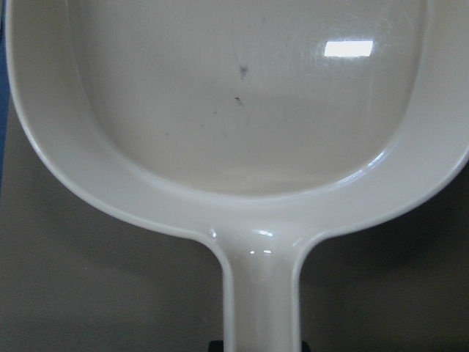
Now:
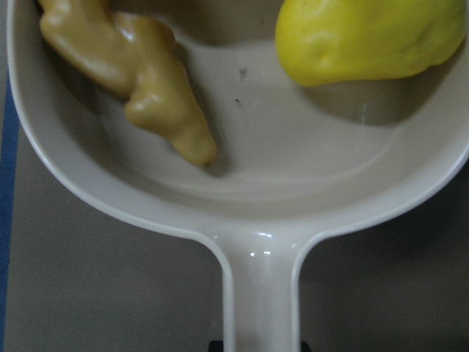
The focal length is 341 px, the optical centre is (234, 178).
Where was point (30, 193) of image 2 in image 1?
[19, 182]
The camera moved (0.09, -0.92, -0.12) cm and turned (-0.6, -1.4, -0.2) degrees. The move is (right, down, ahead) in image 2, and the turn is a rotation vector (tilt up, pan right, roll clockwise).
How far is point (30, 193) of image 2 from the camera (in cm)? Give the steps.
Match in image 1: (19, 182)
Lens distortion: small
Corrected for the turn = (19, 182) rotated by (0.6, 1.4, 0.2) degrees = (30, 178)
Parallax in y = 178 - 193 = -15 px
Pixels from centre = 178 - 178 = 0 px
Depth = (focal length * move down - pixels from centre * move ahead) / parallax = (341 * (-0.92) - 0 * (-0.12)) / (-15) = (-313.72 - 0) / (-15) = -313.72 / (-15) = 20.9 cm
